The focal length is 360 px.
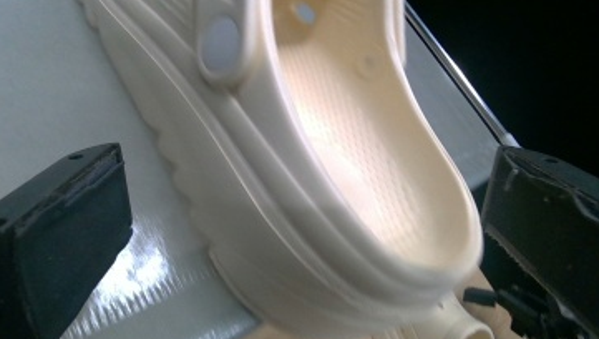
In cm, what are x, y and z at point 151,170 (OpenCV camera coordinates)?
(-5.7, 0.0, 13.7)

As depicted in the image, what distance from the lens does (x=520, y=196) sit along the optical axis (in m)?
0.078

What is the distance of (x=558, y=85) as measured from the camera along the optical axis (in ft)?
1.269

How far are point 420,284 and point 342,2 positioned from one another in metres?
0.130

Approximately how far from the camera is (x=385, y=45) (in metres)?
0.157

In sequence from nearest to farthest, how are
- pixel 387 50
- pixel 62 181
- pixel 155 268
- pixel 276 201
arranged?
1. pixel 62 181
2. pixel 276 201
3. pixel 155 268
4. pixel 387 50

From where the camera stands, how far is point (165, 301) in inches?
4.66

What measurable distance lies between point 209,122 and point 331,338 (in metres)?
0.079

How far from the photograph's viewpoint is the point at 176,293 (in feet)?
0.398

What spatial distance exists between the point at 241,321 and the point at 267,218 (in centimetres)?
4.8

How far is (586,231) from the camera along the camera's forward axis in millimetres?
66

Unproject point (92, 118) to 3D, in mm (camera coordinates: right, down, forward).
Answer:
(-80, -19, 134)

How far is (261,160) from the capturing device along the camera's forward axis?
103 millimetres

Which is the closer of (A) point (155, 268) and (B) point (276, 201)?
(B) point (276, 201)

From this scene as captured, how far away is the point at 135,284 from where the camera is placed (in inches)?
4.57

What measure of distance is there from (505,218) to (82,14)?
0.178m

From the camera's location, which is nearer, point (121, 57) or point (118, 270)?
point (118, 270)

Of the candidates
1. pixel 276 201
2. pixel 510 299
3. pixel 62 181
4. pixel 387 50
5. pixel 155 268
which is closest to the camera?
pixel 62 181

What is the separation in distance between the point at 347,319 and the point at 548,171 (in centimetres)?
6.7

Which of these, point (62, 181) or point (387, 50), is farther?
point (387, 50)

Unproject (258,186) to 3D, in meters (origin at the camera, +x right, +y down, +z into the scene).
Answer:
(-0.012, 0.005, 0.104)

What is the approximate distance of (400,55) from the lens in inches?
6.18

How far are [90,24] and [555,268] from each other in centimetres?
18.4
